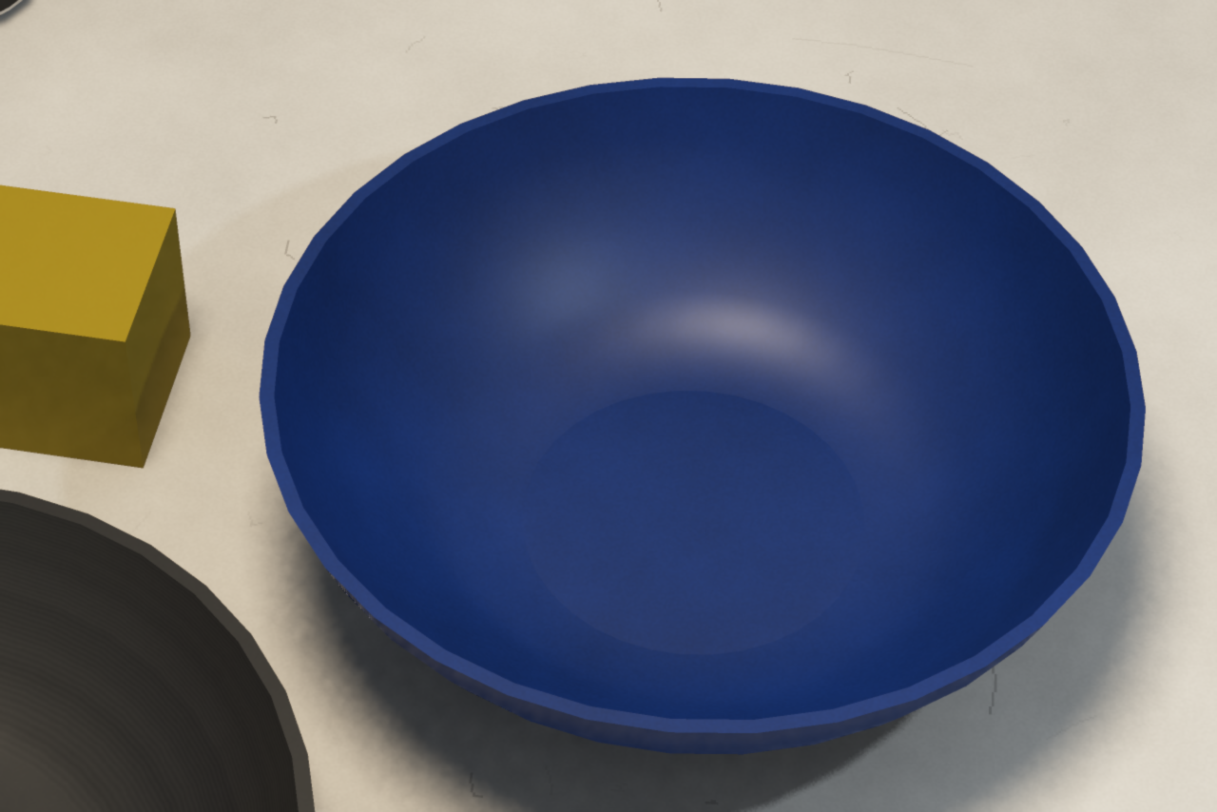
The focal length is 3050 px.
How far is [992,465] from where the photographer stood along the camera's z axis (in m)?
0.639

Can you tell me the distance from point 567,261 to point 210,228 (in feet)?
0.292

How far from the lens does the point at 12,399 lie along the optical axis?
64.5cm

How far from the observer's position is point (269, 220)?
27.78 inches

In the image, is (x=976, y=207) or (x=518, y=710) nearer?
(x=518, y=710)

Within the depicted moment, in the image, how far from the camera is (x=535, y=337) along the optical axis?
2.190 feet

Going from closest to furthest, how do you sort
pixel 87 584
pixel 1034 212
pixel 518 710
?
1. pixel 518 710
2. pixel 87 584
3. pixel 1034 212

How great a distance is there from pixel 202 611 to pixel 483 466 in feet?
0.279

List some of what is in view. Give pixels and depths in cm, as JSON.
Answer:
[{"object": "bowl", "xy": [702, 412], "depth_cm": 66.3}]

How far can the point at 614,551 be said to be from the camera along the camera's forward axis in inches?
25.05

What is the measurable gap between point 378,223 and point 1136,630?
7.08 inches

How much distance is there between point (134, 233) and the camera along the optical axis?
0.646m

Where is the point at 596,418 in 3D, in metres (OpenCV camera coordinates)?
(-0.003, 0.003, 0.661)

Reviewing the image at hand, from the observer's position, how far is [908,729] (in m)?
0.612

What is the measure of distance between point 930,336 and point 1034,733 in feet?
0.313

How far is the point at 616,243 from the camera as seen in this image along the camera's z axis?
675 mm

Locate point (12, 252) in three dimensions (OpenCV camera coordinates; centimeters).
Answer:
(-12.5, -3.2, 64.1)

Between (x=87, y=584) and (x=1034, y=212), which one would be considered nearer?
(x=87, y=584)
